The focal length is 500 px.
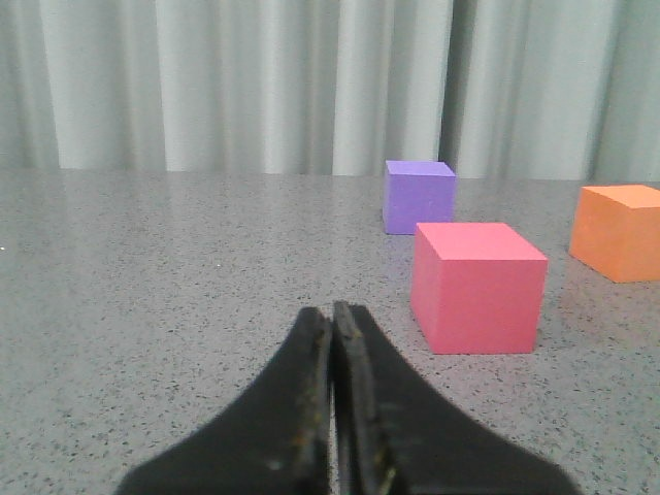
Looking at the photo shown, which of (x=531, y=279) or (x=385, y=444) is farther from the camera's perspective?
(x=531, y=279)

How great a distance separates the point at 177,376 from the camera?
0.270 meters

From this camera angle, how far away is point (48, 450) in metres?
0.220

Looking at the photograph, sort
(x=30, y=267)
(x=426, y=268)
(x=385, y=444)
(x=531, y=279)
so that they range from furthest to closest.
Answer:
(x=30, y=267), (x=426, y=268), (x=531, y=279), (x=385, y=444)

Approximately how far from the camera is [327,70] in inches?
27.22

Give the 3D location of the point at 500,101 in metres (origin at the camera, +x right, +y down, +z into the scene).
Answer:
(0.236, -0.171, 0.707)

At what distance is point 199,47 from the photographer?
671mm

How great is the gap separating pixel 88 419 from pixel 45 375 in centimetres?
4.8

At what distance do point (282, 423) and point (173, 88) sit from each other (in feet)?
2.181

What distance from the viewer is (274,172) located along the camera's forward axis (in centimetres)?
70.8

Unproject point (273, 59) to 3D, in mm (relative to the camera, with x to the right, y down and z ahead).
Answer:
(-74, -214, 657)

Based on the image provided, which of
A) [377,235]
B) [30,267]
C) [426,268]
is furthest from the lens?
[377,235]

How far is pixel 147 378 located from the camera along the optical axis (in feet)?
0.876

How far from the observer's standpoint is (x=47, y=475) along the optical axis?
20.7cm

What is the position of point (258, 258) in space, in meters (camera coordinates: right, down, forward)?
(-0.061, 0.028, 0.423)

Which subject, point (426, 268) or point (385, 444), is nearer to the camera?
point (385, 444)

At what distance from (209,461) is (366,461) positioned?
0.076 ft

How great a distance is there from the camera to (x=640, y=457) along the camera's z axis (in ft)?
0.735

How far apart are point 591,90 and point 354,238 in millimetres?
431

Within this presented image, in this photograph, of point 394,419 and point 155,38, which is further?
point 155,38

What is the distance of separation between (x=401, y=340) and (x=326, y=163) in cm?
45.6

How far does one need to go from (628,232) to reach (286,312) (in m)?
0.263

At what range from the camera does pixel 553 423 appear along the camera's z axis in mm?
244
